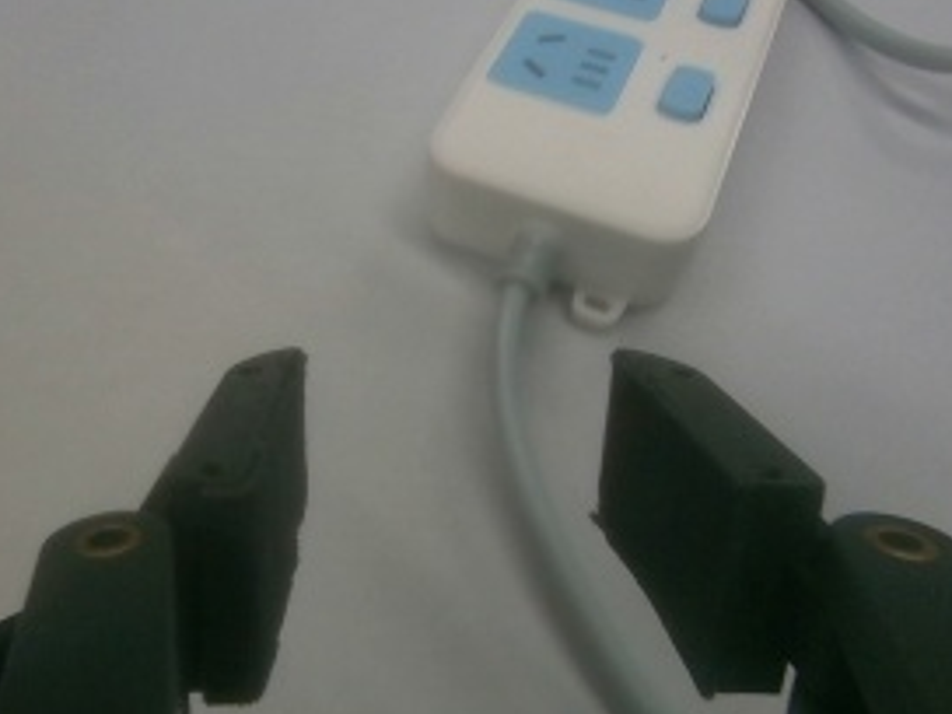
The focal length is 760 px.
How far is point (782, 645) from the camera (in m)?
0.073
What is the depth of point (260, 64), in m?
0.252
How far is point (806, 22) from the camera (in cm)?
25.9
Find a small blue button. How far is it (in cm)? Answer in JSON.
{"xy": [691, 85], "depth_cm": 19.9}
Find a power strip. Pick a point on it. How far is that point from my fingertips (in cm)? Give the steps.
Where the fingertips would meet: pixel (447, 401), depth ≈ 11.2 cm
Power strip: pixel (586, 134), depth ≈ 19.1 cm
Ahead = object depth − fingertip depth = 19.1 − 11.2 = 7.9 cm
Right of the fingertips ≈ 4.1 cm
Down from the fingertips ≈ -6.2 cm
Distance = √(ahead² + right² + down²) = √(7.9² + 4.1² + (-6.2)²) = 10.8 cm
